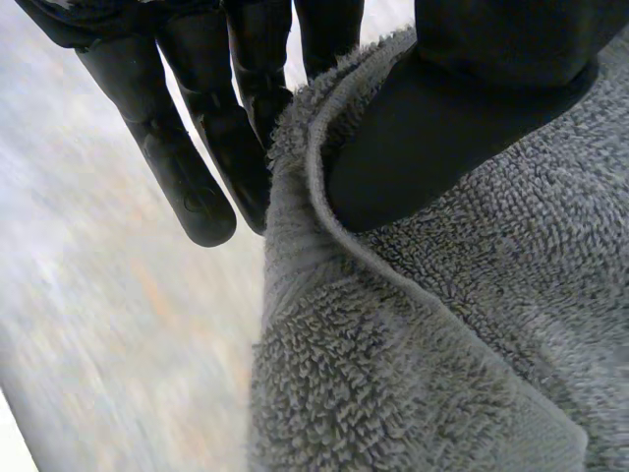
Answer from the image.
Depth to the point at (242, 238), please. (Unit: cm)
Approximately 56 centimeters.
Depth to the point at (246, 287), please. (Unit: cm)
Approximately 55 centimeters.
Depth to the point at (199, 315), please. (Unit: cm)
Approximately 54 centimeters.
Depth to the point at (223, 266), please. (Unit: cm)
Approximately 55 centimeters.
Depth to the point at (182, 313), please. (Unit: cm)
Approximately 54 centimeters.
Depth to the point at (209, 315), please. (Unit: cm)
Approximately 54 centimeters.
